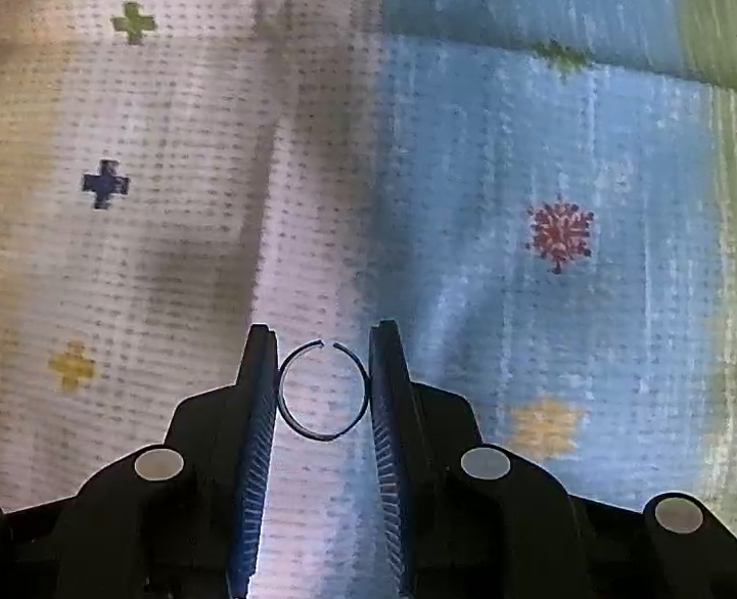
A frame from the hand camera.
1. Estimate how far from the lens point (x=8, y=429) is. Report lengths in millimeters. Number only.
168
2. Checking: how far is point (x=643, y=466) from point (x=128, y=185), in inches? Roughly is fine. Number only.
7
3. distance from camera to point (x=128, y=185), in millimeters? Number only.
179
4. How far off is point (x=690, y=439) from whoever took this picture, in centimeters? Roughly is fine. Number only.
18
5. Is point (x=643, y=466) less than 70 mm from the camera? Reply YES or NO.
NO
